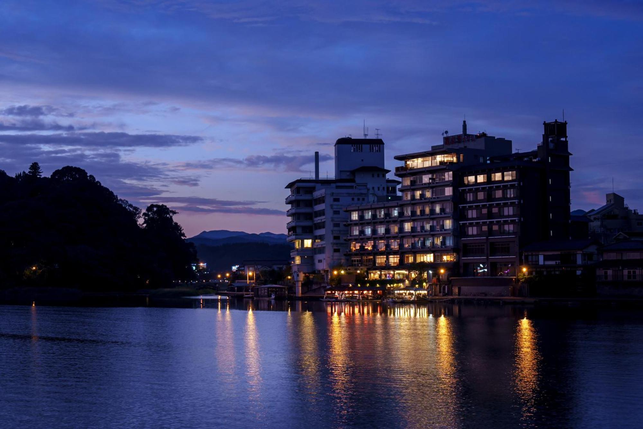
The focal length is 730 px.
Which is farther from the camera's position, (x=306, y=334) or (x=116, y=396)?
(x=306, y=334)

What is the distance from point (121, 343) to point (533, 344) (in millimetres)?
34643

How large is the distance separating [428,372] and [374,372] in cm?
340

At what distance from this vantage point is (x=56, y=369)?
47531 mm

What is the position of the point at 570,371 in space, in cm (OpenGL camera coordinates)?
(1592, -1000, -4681)

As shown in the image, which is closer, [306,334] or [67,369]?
[67,369]

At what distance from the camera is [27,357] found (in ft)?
175

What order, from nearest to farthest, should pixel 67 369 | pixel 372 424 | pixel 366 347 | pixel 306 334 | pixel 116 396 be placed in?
pixel 372 424 < pixel 116 396 < pixel 67 369 < pixel 366 347 < pixel 306 334

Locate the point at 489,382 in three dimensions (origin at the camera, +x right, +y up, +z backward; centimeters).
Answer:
(963, -962, -4203)

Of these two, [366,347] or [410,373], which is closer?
[410,373]

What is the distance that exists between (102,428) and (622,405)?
24.6 m

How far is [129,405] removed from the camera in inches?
1421

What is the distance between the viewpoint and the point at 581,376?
146 ft

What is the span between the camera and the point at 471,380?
42.5 metres

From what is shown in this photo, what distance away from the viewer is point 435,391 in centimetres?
3934

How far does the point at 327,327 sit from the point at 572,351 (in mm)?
27712

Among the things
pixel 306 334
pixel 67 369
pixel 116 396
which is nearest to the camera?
pixel 116 396

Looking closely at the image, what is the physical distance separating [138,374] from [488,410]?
868 inches

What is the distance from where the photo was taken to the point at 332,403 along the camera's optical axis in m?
36.3

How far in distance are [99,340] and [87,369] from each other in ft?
60.0

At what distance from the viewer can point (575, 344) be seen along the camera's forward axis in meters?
61.0

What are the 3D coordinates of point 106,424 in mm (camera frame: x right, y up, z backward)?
(-9507, -9272, -32469)

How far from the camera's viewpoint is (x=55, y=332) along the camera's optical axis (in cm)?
7162
